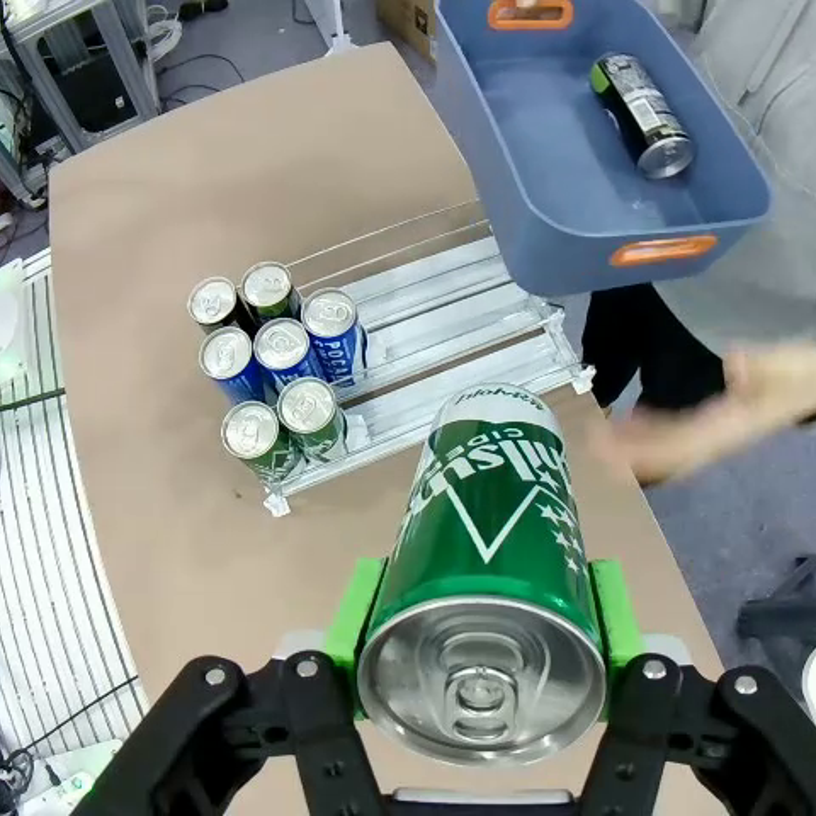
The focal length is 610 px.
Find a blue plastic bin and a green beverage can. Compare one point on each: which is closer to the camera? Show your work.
Blue plastic bin: at (538, 101), depth ≈ 50.1 cm
Green beverage can: at (481, 667), depth ≈ 10.1 cm
Comparison: 10.1 < 50.1
Closer: green beverage can
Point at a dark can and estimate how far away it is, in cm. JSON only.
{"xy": [655, 136], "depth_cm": 43.8}
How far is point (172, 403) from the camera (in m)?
0.655
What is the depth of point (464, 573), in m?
0.104
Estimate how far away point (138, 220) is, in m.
0.728
